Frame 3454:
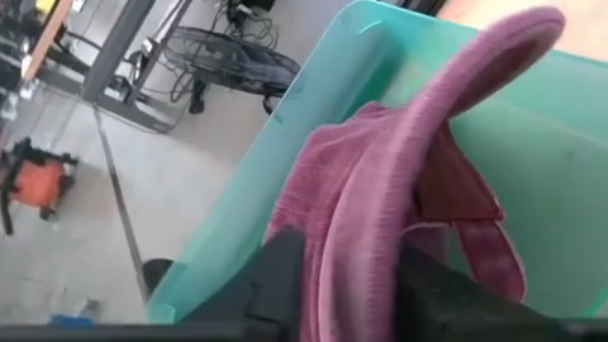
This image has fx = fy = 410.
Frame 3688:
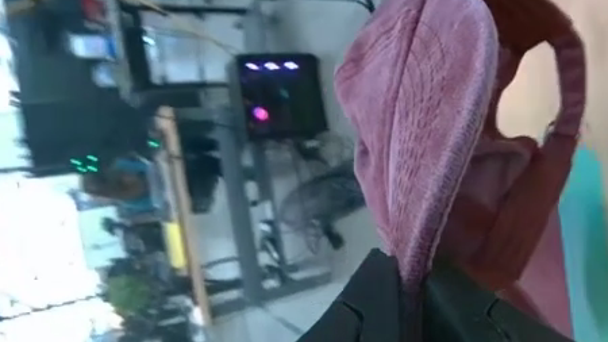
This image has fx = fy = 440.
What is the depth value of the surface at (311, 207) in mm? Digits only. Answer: 1816
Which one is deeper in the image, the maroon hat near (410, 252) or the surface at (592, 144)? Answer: surface at (592, 144)
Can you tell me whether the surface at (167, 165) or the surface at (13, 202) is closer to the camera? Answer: surface at (167, 165)
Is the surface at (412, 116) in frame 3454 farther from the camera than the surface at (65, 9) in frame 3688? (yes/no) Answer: No.
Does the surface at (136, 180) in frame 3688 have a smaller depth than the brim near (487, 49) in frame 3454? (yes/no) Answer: No.
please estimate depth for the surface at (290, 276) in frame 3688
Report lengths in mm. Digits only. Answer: 2714
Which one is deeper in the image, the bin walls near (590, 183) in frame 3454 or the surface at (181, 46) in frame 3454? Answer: surface at (181, 46) in frame 3454
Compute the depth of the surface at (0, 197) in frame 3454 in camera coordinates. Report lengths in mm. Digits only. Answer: 2979
